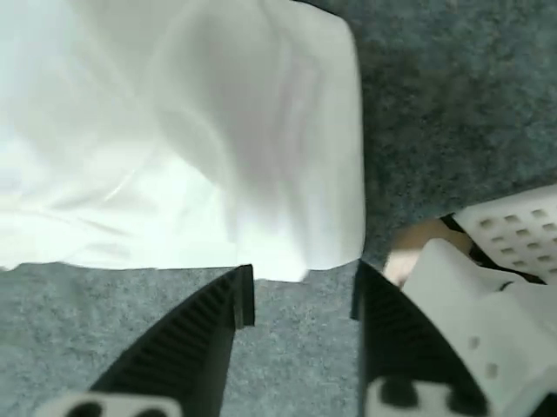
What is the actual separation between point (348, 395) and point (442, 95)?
0.563ft

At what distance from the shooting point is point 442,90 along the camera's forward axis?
0.167 m

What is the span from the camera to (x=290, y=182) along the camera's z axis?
0.179 metres

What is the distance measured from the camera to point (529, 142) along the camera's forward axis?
17.3 cm

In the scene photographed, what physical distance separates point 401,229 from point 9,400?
25.9 centimetres

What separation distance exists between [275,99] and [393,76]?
5.1 centimetres

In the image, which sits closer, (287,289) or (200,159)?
(200,159)

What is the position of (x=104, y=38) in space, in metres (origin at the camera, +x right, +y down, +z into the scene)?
(-0.071, -0.070, 0.161)

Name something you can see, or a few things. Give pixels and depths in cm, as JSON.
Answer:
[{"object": "white shirt", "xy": [174, 130], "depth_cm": 17.2}]

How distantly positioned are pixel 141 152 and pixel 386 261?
0.420ft

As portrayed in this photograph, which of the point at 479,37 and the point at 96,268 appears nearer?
the point at 479,37

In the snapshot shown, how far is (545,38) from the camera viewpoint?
0.521 feet

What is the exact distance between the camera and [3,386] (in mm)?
238

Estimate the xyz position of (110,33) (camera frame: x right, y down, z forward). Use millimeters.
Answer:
(-68, -72, 161)

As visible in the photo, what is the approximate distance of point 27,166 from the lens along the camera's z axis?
0.585 ft

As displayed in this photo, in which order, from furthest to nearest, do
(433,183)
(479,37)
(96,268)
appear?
(96,268) > (433,183) > (479,37)

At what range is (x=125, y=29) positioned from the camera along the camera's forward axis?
160 millimetres

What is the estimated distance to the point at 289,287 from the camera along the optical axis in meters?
0.204
